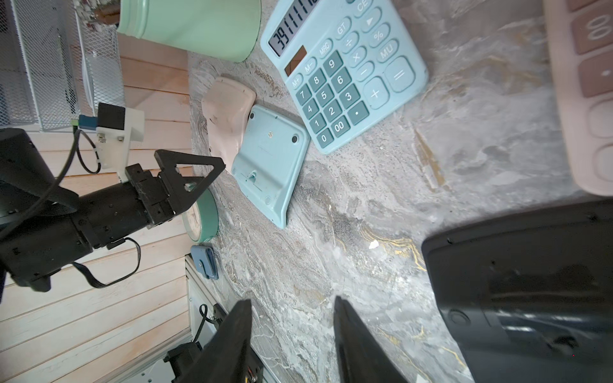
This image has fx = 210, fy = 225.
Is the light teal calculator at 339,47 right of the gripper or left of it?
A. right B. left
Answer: A. right
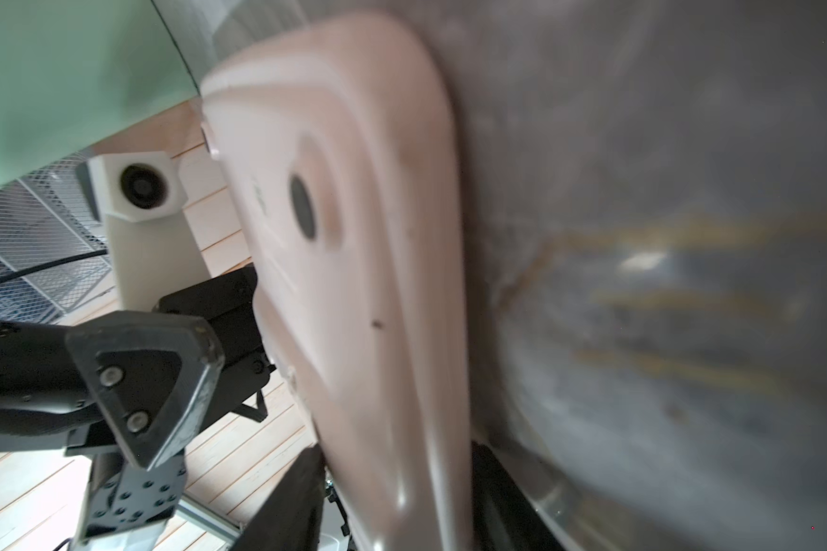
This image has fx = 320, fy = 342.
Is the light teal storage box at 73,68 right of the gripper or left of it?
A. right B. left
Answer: B. left
